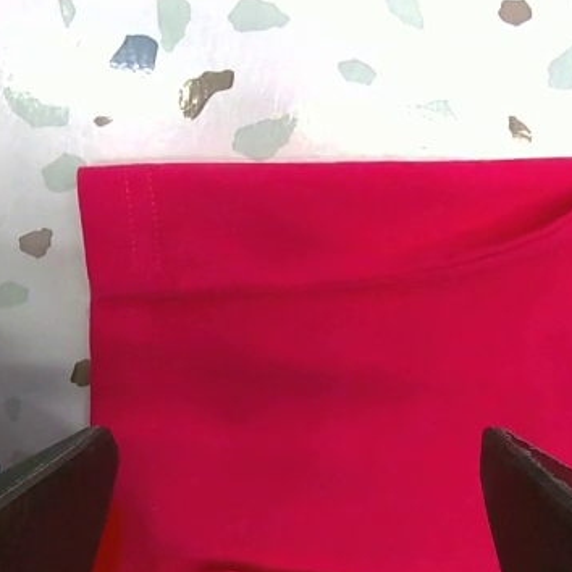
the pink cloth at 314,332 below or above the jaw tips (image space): Above.
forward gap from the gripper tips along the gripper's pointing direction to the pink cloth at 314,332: 6 centimeters.
